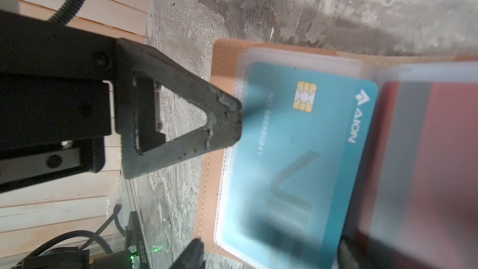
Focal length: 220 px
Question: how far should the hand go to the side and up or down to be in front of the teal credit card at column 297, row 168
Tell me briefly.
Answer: Just 0.010 m to the right and 0.032 m up.

